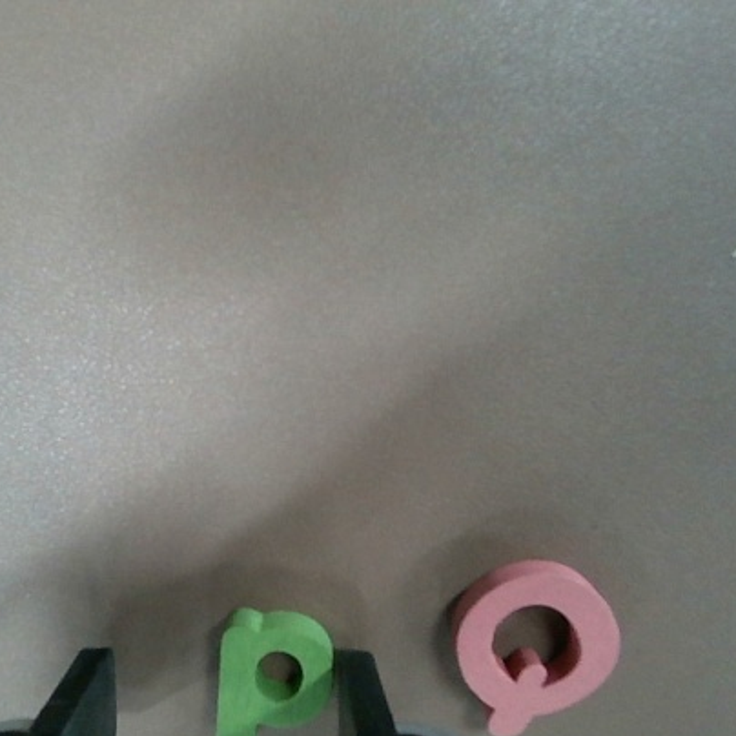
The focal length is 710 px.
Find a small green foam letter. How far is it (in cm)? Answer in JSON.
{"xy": [255, 700], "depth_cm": 15.2}
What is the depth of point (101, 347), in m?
0.14
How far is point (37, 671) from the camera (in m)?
0.16
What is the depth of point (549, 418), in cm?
14.2
